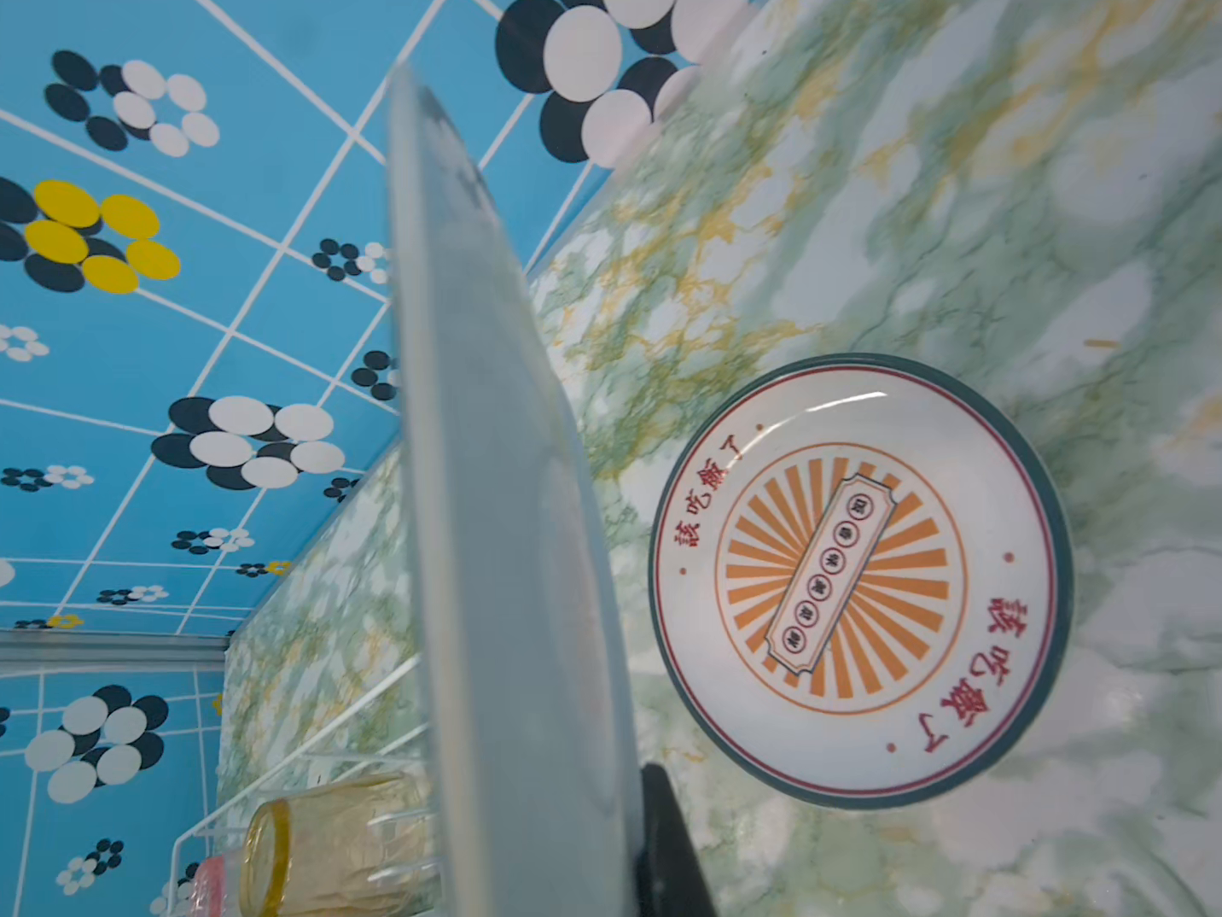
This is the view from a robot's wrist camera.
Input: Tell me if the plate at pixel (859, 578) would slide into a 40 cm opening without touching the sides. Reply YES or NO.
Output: YES
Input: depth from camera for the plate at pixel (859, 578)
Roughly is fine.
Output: It's about 10 in away.
